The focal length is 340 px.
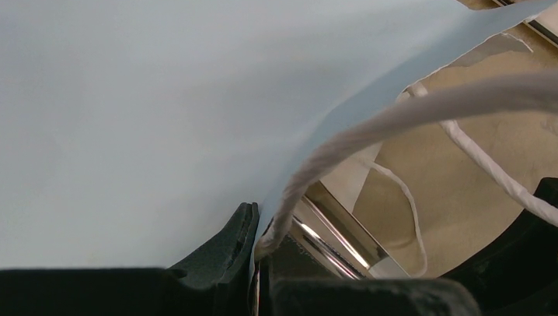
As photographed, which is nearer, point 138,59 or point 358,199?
point 138,59

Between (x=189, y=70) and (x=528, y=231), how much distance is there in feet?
0.816

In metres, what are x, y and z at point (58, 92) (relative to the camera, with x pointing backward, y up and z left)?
(-0.239, 0.048, 0.160)

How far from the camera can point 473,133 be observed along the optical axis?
1.043 feet

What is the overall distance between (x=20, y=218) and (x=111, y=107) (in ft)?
0.331

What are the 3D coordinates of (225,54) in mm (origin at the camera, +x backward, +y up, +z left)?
(-262, 82, 42)

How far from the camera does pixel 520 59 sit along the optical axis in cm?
32.9

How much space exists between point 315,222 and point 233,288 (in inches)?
8.18

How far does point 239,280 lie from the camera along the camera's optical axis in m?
0.080

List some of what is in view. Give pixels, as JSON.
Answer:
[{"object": "white cord handle", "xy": [441, 103]}]

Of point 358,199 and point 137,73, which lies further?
point 358,199

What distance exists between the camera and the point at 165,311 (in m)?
0.038

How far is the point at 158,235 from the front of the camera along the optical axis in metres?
0.253

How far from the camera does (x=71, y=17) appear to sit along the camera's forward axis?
239mm

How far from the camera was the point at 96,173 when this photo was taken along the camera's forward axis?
24.6 centimetres

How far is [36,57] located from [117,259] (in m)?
0.158

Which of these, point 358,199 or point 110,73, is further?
point 358,199

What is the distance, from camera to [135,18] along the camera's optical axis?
0.248 m
